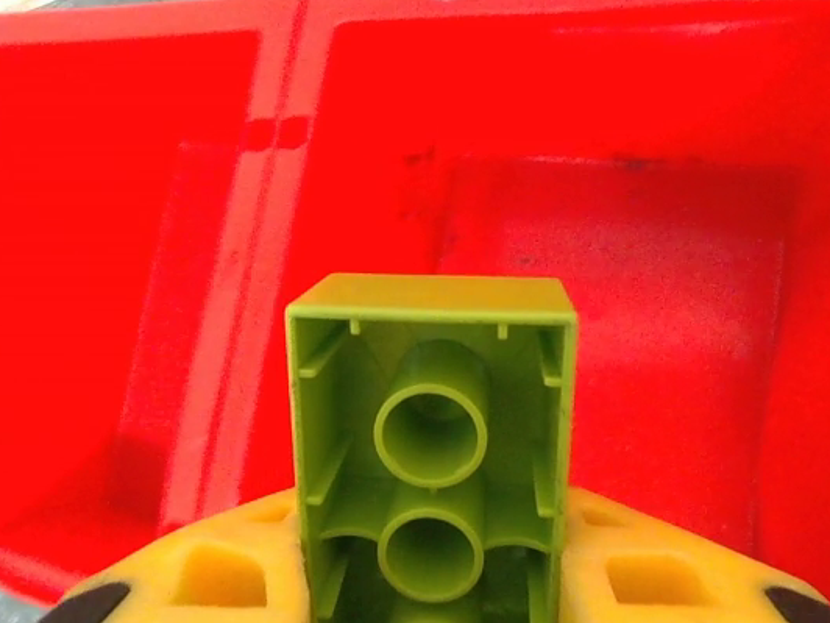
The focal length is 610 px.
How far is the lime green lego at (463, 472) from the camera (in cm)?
7.0
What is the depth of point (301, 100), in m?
0.132
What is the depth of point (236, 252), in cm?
13.2
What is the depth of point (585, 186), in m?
0.184
